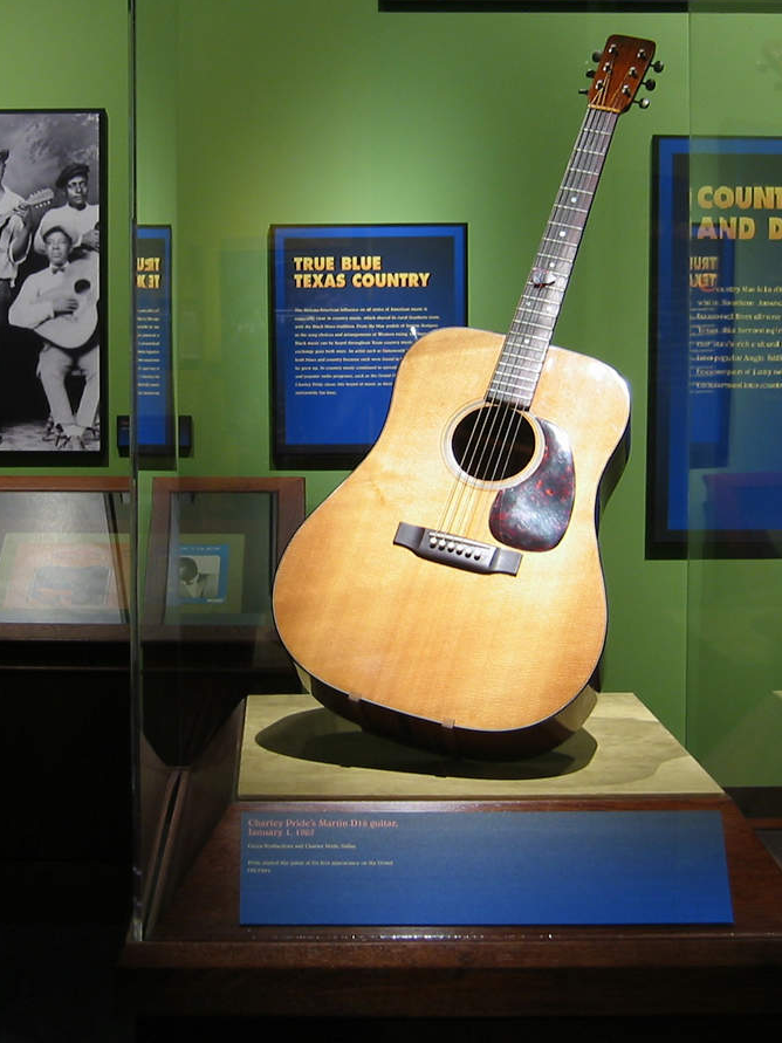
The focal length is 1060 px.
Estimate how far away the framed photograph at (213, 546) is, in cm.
133.8
